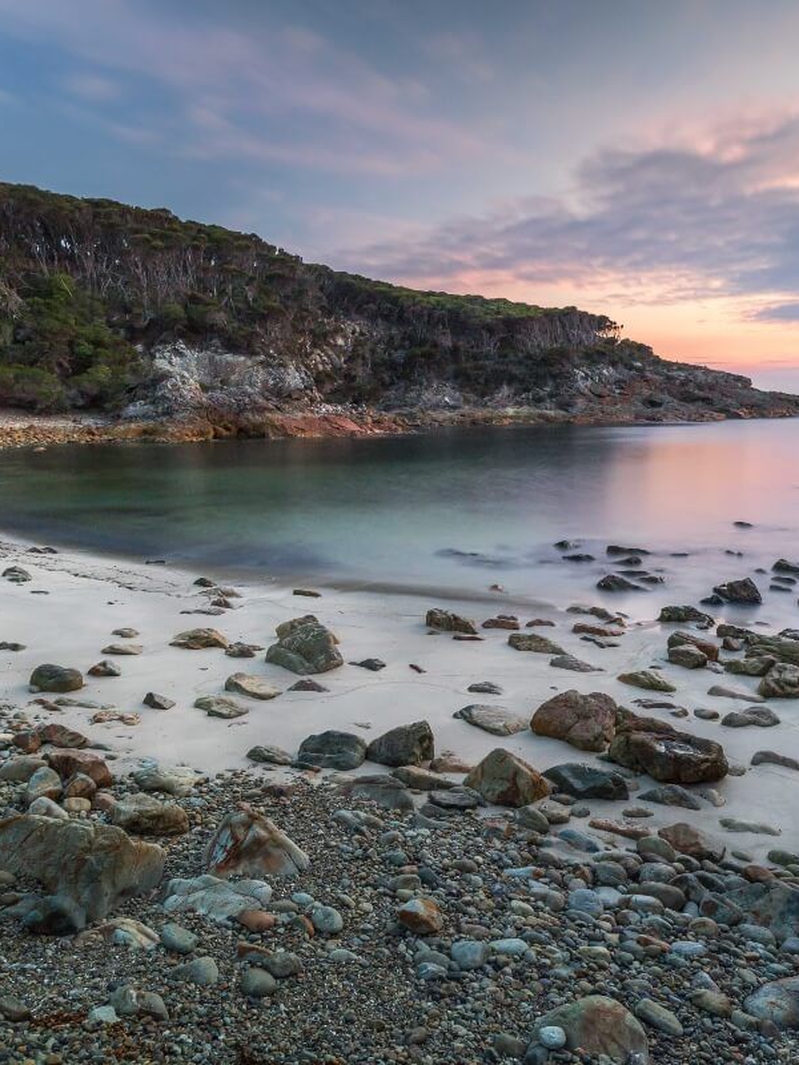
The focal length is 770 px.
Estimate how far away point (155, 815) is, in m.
3.303
